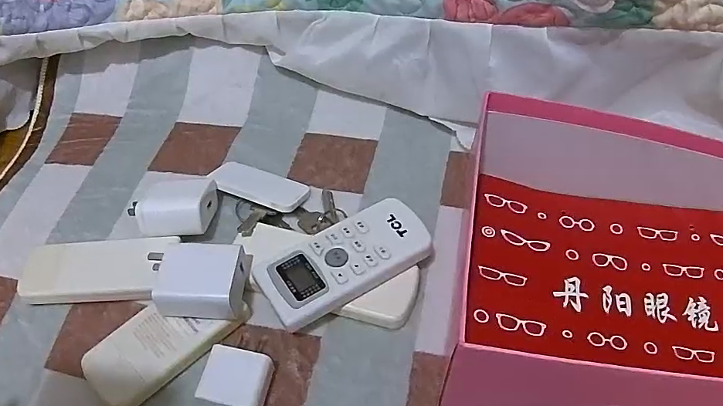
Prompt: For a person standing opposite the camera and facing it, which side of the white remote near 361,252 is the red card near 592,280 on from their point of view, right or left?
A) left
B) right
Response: A

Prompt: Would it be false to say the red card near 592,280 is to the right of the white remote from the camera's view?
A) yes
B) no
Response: B

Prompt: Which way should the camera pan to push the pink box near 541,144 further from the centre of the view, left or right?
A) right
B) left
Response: B

